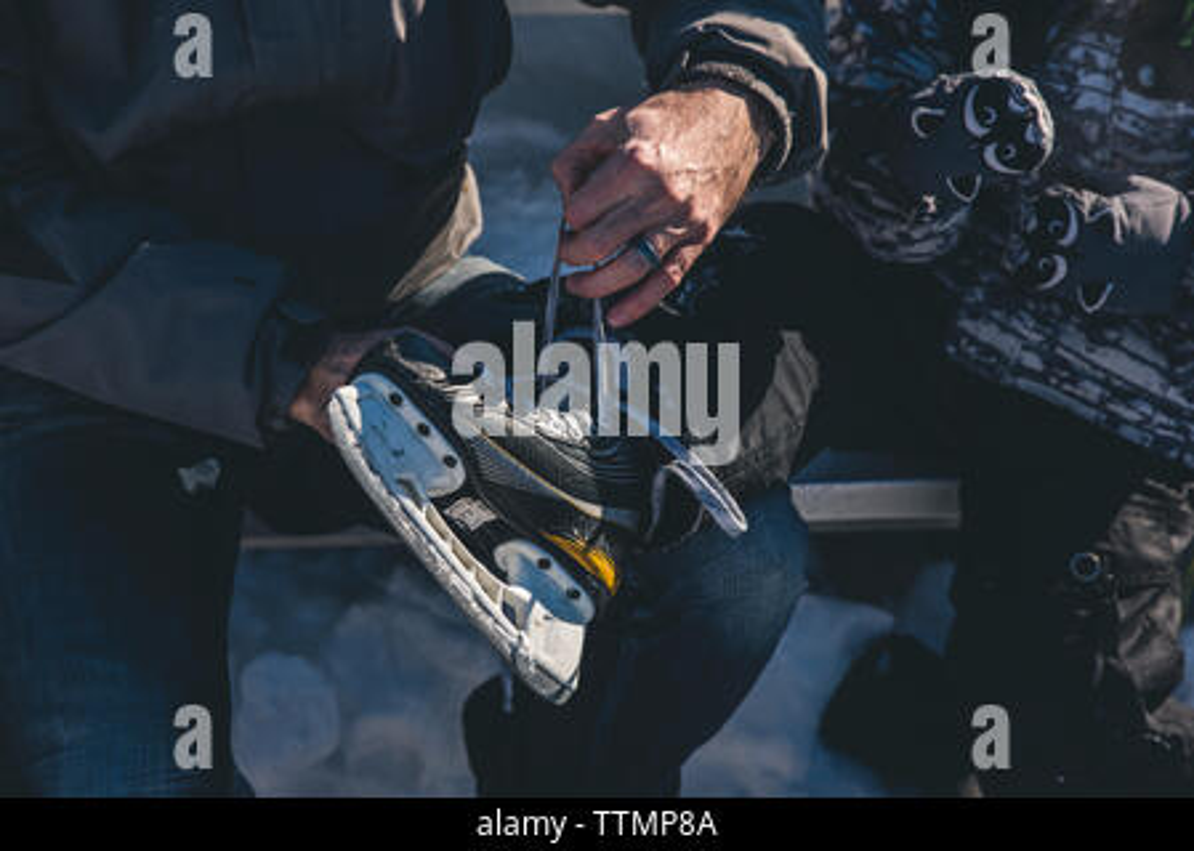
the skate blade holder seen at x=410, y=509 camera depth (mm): 785
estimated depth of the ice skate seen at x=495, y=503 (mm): 811
